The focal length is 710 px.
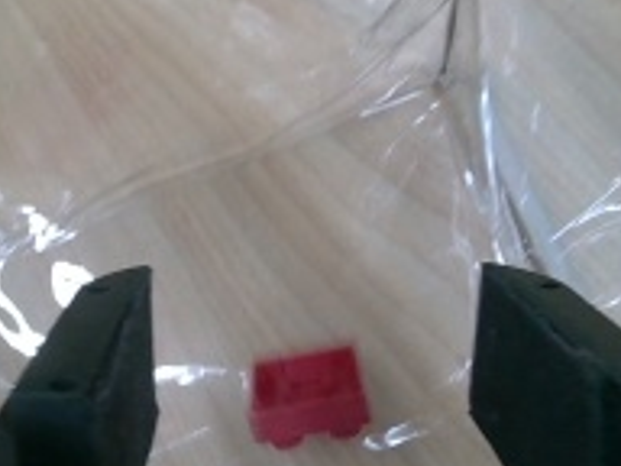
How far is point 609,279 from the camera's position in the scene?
226mm

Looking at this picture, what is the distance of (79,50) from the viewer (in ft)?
0.86

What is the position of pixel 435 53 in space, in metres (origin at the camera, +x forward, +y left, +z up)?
(0.252, -0.043, 0.062)

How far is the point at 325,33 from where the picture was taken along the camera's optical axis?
257 mm

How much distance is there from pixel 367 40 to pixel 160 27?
7.7cm

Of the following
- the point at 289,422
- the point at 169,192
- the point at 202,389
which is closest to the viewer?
the point at 289,422

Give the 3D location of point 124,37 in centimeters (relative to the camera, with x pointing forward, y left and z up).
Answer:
(26.2, 7.0, 7.3)

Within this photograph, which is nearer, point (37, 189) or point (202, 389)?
point (202, 389)

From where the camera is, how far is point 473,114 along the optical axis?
24.5 cm

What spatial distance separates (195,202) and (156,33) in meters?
0.07

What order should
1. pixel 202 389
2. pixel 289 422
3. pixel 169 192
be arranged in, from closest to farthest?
pixel 289 422, pixel 202 389, pixel 169 192

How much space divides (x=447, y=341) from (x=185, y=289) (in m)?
0.09

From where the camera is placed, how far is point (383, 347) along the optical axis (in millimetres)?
223

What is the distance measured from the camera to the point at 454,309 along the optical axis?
22.5 cm

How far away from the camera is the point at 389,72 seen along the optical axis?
25.1 cm

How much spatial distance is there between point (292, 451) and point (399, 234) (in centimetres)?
7.8

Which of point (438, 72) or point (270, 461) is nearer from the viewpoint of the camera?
point (270, 461)

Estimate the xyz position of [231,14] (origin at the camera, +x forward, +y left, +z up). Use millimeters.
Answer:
(262, 30, 80)

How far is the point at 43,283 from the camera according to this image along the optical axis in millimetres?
236

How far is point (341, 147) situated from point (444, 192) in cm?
3.8

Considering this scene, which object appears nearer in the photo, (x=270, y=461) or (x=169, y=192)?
(x=270, y=461)

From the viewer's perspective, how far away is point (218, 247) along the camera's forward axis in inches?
9.29
